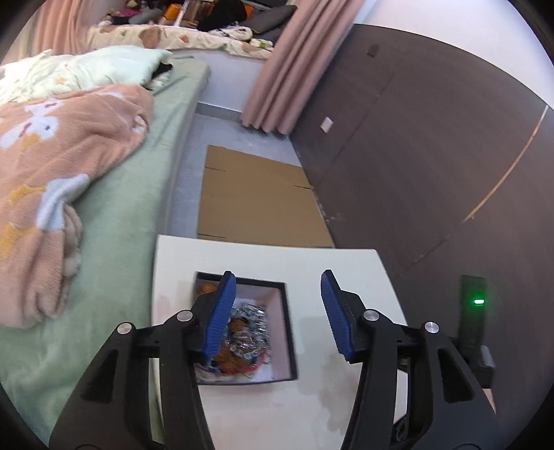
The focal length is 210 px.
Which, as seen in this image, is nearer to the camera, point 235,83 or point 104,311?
point 104,311

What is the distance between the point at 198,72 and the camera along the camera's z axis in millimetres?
828

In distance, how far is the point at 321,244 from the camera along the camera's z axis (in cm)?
106.1

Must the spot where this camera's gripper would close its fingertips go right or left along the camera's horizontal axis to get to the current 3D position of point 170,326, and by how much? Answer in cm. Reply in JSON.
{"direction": "left", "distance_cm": 4.2}

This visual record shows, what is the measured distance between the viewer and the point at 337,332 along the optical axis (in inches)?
3.25

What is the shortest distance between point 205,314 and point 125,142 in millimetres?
422

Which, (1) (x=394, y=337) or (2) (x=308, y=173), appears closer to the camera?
(1) (x=394, y=337)

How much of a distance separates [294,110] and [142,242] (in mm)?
1537

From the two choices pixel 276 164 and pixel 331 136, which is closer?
pixel 331 136

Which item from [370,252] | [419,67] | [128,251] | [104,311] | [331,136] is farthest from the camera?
[331,136]

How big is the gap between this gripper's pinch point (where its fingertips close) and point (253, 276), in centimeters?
17.2

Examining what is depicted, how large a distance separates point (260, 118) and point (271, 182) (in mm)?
595

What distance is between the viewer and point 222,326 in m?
0.085

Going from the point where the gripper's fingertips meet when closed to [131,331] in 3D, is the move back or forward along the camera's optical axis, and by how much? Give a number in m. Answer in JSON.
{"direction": "back", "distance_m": 0.068}

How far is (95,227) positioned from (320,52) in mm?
1591

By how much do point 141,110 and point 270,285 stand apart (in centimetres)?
46.0

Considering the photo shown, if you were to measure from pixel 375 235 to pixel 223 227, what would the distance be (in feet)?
2.158

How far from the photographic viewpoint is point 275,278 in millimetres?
307

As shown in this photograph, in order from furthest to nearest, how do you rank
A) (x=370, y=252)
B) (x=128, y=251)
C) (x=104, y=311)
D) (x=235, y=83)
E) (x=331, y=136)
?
(x=235, y=83) > (x=331, y=136) > (x=370, y=252) > (x=128, y=251) > (x=104, y=311)

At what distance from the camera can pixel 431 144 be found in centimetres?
62.5

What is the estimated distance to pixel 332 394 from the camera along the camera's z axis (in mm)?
216

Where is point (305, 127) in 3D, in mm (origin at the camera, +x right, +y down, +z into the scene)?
(218, -719, 1507)

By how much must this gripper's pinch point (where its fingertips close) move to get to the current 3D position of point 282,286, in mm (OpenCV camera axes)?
(6, 40, 110)

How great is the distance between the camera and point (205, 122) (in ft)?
4.529

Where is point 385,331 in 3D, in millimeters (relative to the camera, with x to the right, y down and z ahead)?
(41, 41, 65)

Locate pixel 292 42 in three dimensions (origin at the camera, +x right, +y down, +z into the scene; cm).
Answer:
(9.8, -116.9, 101.6)

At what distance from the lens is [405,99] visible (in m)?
0.724
